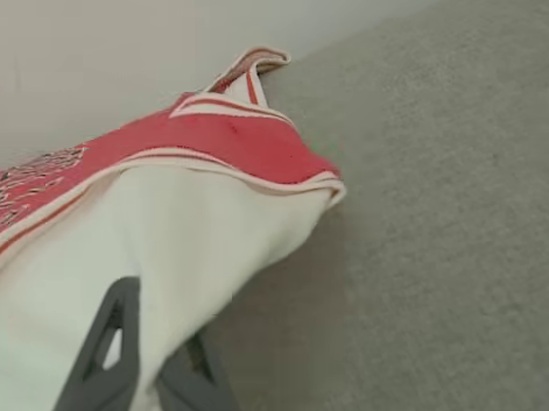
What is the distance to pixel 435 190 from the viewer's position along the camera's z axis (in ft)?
0.840

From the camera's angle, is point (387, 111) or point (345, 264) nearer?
point (345, 264)

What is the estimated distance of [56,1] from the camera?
1.433ft

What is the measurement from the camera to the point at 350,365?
204mm

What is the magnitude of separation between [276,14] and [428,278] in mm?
322

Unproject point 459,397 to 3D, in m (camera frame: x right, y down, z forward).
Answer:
(0.054, 0.058, 0.187)

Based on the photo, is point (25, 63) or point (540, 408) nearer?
point (540, 408)

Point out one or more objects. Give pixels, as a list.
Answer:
- white sleeve (122,260)

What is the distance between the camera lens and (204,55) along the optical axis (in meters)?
0.492

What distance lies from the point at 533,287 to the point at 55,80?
1.335ft

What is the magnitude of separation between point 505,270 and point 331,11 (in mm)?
328

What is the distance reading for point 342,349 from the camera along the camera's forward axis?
0.686 ft

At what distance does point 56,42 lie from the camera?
0.458 meters

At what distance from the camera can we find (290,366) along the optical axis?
0.685 ft

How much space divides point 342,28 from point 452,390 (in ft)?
1.221

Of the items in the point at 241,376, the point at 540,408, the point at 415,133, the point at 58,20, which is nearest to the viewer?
the point at 540,408

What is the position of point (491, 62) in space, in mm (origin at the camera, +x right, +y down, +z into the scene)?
(105, -71, 315)

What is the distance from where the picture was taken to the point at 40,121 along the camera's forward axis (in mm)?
500
